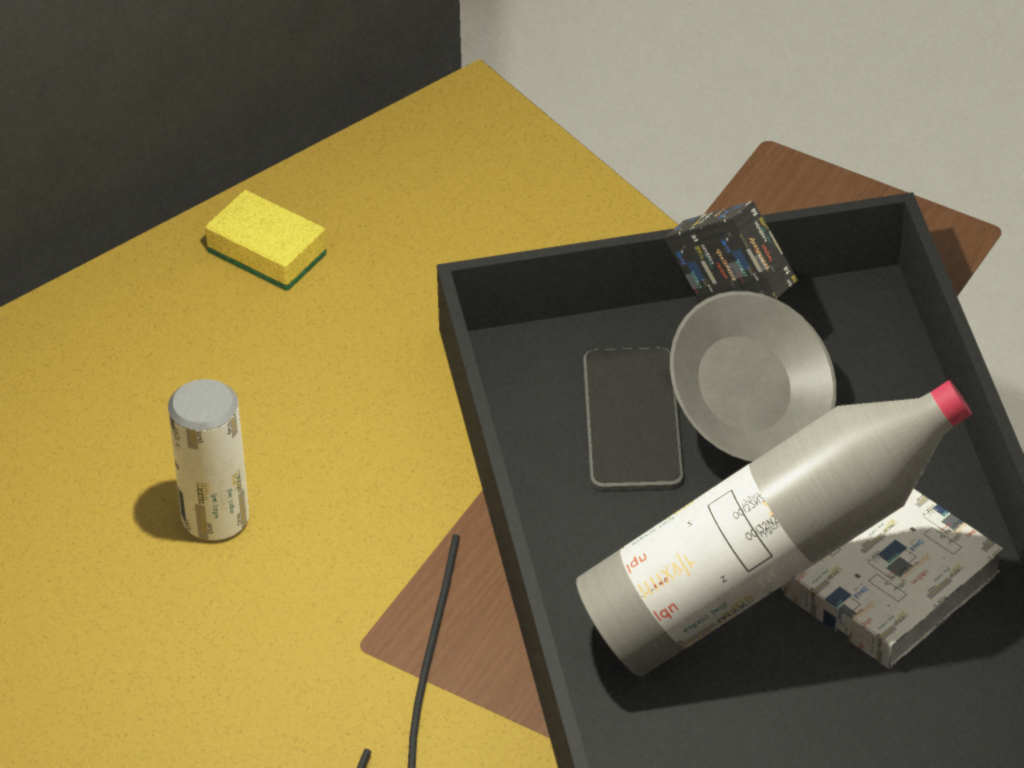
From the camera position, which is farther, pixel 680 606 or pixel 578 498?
pixel 578 498

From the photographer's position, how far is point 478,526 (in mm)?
2678

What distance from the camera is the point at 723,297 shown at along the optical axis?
8.888 feet

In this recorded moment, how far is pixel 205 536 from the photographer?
2.66m

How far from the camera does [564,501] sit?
2.69 meters

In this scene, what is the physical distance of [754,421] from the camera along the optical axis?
106.32 inches

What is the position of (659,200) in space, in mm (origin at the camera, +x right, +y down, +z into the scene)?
(179, -223, 4159)

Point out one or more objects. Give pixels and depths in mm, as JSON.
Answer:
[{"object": "phone", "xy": [632, 420], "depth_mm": 2740}, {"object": "sponge", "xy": [266, 240], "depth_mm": 2860}]

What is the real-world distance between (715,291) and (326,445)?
337mm

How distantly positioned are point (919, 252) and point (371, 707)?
0.61 m

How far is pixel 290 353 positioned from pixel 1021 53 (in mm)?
1780

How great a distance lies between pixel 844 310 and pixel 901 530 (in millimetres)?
269

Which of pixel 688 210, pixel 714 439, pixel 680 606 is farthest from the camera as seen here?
pixel 688 210

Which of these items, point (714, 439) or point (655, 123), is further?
point (655, 123)

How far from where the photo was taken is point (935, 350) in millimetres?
2797

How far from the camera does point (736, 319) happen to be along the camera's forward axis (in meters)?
2.72

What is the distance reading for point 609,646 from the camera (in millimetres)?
2511

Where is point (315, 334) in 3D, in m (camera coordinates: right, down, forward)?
(-0.162, -0.041, 2.827)
